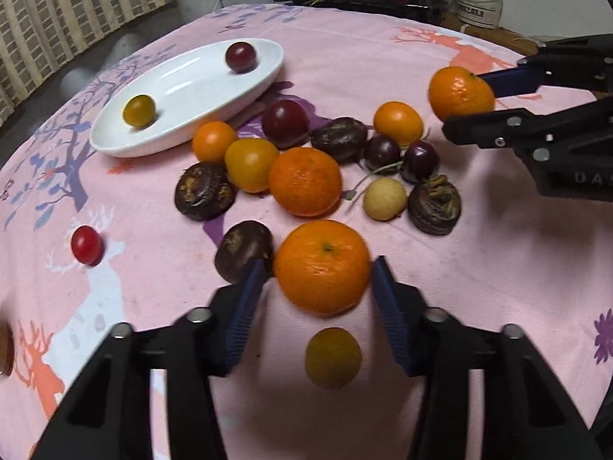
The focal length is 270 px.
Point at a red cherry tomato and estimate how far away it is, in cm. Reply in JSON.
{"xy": [85, 244], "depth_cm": 15.1}
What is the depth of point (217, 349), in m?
0.064
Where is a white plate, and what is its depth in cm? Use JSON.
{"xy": [193, 88], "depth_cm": 30.8}
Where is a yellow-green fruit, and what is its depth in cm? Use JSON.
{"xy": [333, 353], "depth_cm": 9.7}
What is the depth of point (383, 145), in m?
0.171
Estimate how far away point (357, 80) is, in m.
0.271
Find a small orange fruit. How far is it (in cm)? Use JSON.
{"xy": [321, 265], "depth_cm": 10.9}
